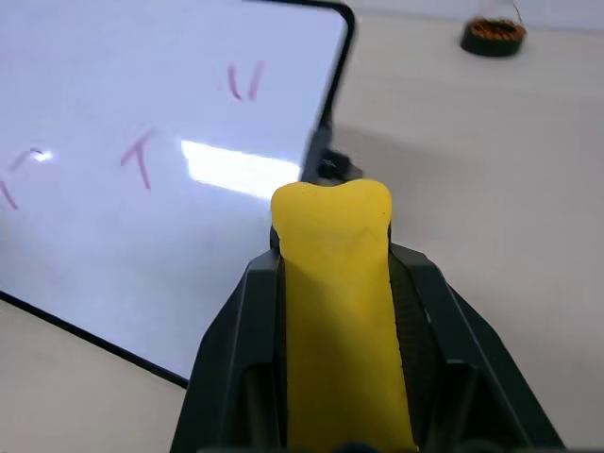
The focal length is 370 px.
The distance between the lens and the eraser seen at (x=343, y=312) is 8.5cm.
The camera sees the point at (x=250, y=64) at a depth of 19.0cm.
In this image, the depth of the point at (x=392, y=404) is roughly 7.8cm.
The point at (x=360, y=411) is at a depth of 7.8cm.
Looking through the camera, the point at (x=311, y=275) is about 8.9cm away.
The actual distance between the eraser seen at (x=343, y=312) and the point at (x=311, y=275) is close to 1.1cm.
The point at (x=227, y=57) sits 19.3cm from the camera.
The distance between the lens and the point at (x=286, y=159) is 17.9cm.
